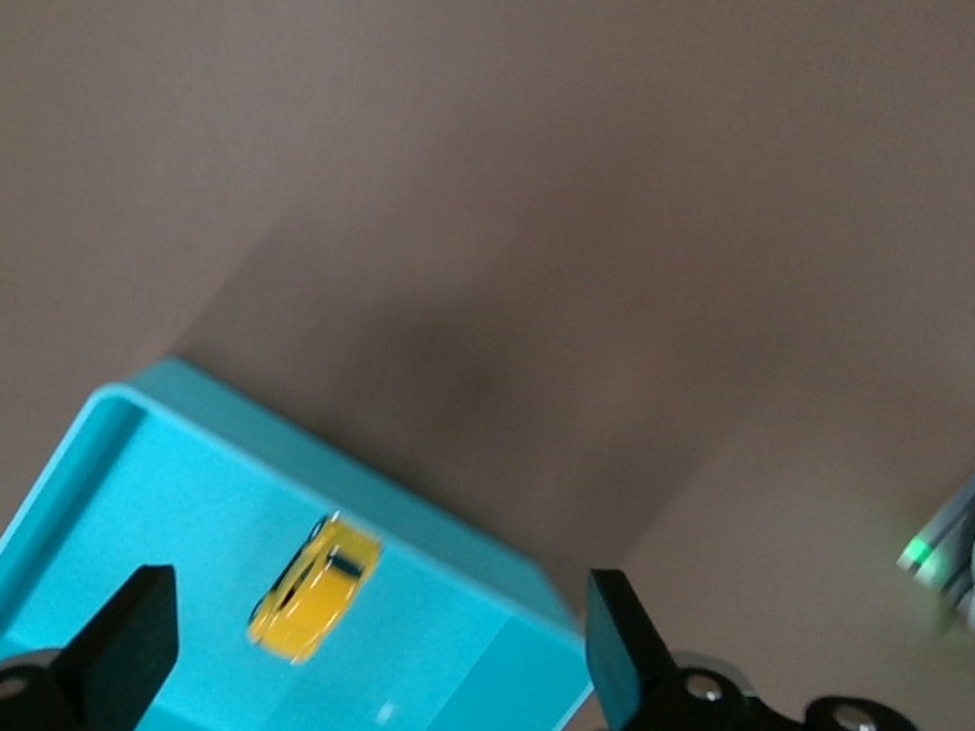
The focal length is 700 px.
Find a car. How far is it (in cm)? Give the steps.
Position in the image: (314, 588)
Endpoints: (286, 568), (345, 612)
Size in pixels = sqrt((345 - 286)^2 + (612 - 568)^2) = 74 px
Actual size ≈ 4.8 cm
Depth = focal length * actual size / size in pixels = 700 * 4.8 / 74 = 45.4 cm
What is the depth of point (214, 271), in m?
0.42
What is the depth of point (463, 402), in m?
0.46
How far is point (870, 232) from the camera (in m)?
0.47
